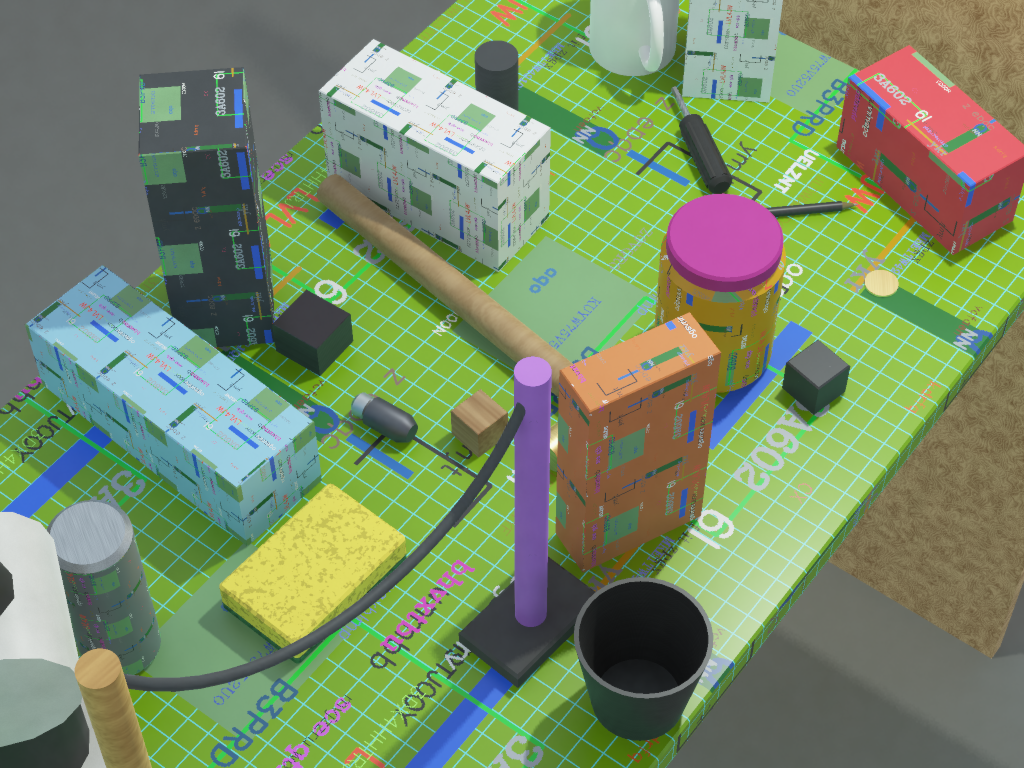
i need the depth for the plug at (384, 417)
Close to 1.46 m.
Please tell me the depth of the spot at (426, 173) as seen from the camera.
It's about 1.53 m away.
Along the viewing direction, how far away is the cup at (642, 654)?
1.36 m from the camera.
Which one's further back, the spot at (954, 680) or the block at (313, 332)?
The spot at (954, 680) lies farther out.
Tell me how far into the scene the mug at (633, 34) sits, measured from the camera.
Close to 1.66 m.
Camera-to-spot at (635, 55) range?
The spot at (635, 55) sits about 1.67 m away.
